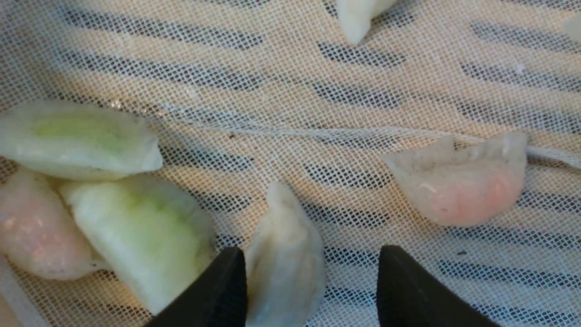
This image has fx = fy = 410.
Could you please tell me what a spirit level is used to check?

Whether a surface is level

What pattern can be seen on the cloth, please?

Broken blue-grey stripes

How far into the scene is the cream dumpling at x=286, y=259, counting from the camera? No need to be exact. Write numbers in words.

one hundred twenty-two millimetres

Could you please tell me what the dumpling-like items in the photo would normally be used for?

Eating as food

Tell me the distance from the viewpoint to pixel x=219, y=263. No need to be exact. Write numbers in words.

one hundred four millimetres

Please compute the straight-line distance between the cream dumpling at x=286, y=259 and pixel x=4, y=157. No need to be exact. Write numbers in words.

eighty-seven millimetres

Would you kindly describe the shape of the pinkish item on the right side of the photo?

It is roughly a half-moon with pointed ends.

